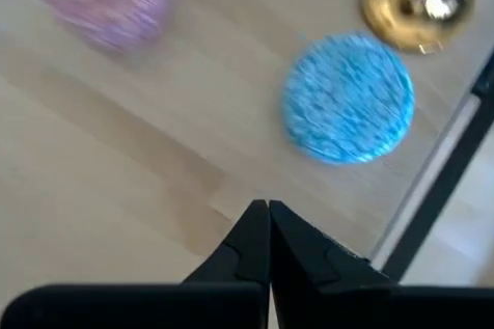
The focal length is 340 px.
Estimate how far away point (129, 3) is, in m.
0.161
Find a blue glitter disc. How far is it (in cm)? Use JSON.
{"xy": [349, 93], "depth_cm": 16.2}
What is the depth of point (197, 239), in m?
0.339
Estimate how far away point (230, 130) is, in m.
0.198
